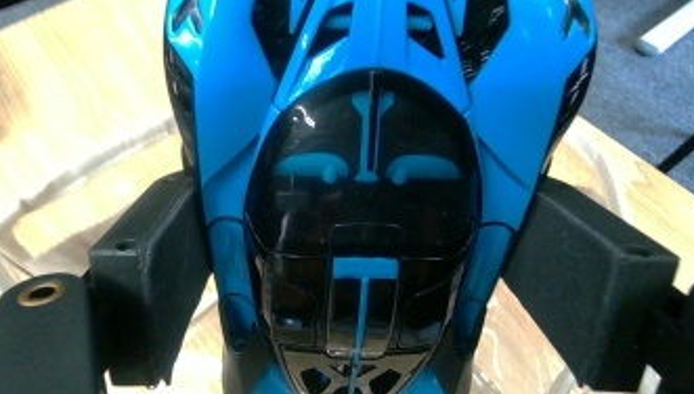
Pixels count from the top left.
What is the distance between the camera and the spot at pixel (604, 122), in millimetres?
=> 1249 mm.
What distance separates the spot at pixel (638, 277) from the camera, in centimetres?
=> 6.9 cm.
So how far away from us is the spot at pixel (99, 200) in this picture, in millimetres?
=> 382 mm.
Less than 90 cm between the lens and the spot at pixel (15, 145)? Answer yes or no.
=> Yes.
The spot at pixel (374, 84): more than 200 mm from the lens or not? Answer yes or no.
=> No.
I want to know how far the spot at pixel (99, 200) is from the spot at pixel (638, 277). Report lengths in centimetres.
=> 40.6 cm.
